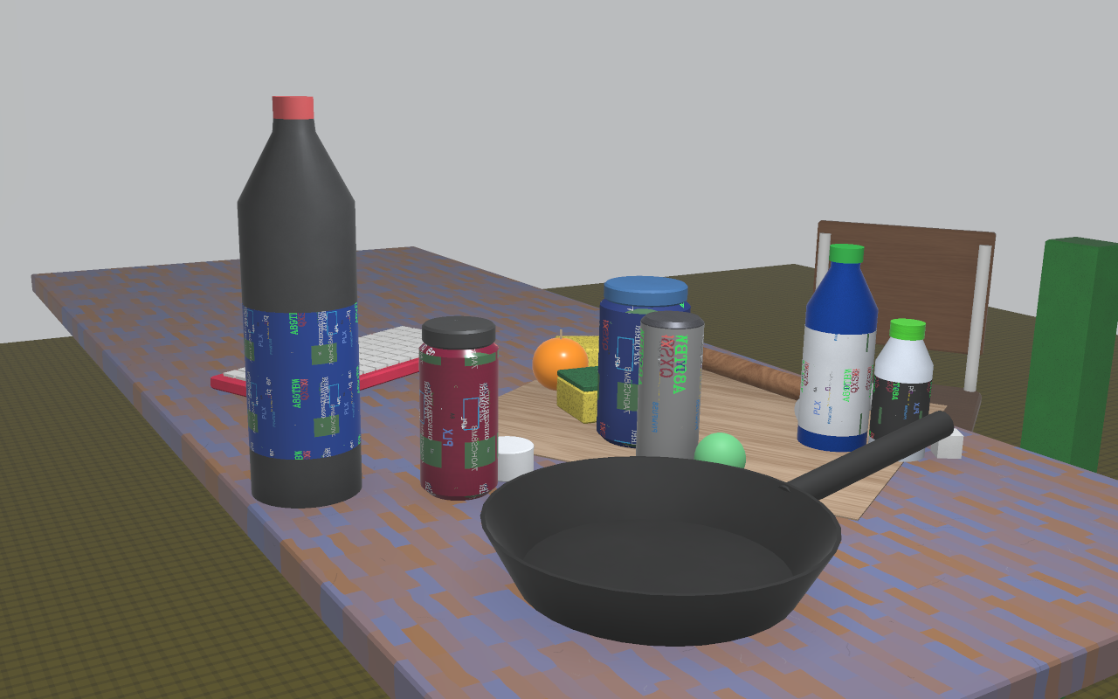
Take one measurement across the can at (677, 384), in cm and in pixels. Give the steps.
True size ≈ 5.1 cm
Edge pixels: (639, 383), (701, 385)
Size in the image = sqrt((701 - 639)^2 + (385 - 383)^2) = 62 px
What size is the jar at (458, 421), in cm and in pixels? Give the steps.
True size ≈ 14.5 cm
Edge pixels: (458, 316), (458, 500)
Size in the image = 500 - 316 = 184 px
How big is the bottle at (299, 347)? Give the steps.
True size ≈ 31.2 cm
Edge pixels: (293, 96), (304, 508)
Size in the image = sqrt((304 - 293)^2 + (508 - 96)^2) = 412 px
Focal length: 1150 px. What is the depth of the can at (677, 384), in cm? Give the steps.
Depth = focal length * true size / size in the image = 1150 * 5.1 / 62 = 94.6 cm
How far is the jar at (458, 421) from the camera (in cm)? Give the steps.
Depth = focal length * true size / size in the image = 1150 * 14.5 / 184 = 90.6 cm
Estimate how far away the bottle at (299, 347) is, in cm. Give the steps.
Depth = focal length * true size / size in the image = 1150 * 31.2 / 412 = 87.1 cm
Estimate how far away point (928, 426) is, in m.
0.895
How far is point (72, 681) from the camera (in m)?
2.301
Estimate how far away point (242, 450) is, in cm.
101.8
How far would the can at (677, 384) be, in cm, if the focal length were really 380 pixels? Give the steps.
Depth = focal length * true size / size in the image = 380 * 5.1 / 62 = 31.3 cm
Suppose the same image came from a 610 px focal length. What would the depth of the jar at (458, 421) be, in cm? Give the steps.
Depth = focal length * true size / size in the image = 610 * 14.5 / 184 = 48.1 cm
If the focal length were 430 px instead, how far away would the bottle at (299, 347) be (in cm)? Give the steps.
Depth = focal length * true size / size in the image = 430 * 31.2 / 412 = 32.6 cm
